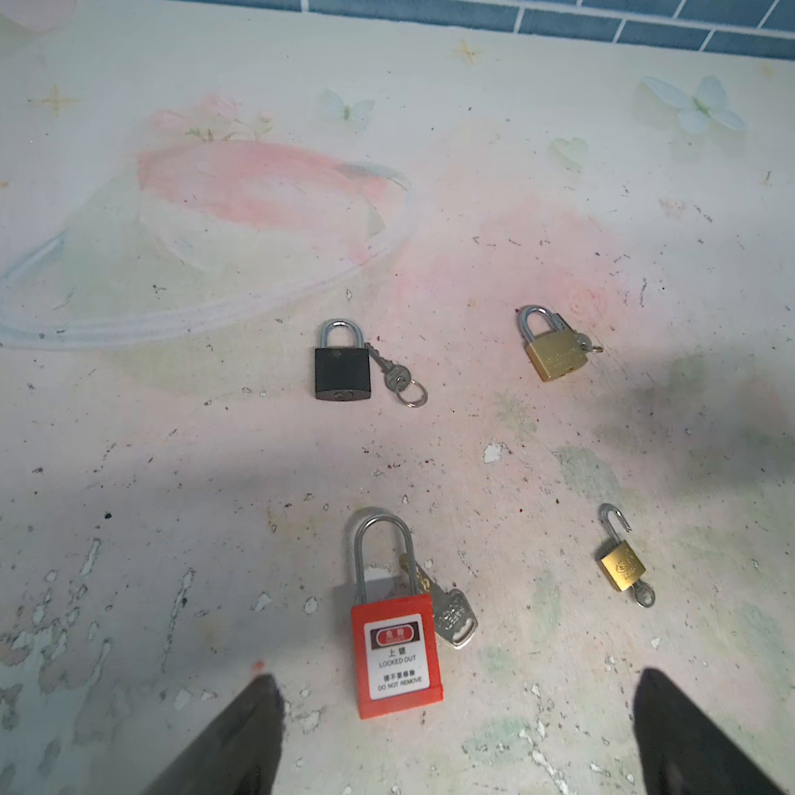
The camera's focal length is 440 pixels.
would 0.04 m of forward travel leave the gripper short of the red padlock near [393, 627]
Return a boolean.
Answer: True
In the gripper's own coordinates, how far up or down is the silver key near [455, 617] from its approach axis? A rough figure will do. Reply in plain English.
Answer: The up/down move of the end effector in its own frame that lines it up with the silver key near [455, 617] is 0.10 m down.
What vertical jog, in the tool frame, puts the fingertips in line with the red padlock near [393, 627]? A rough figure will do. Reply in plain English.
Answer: The up/down offset of the red padlock near [393, 627] from the tool axis, in the gripper frame, is 0.08 m down.
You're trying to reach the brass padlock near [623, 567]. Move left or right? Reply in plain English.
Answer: I'm going with right.
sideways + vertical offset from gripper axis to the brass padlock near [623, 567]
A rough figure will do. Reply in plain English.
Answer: Go 0.10 m to the right and 0.09 m down.
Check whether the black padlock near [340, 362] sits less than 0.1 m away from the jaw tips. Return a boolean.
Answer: False
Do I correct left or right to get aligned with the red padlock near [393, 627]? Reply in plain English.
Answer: It's left for the red padlock near [393, 627].
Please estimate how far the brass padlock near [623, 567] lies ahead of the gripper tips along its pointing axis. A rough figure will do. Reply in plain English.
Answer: Roughly 0.14 m.
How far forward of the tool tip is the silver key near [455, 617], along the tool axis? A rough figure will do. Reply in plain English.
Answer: Something like 0.11 m.
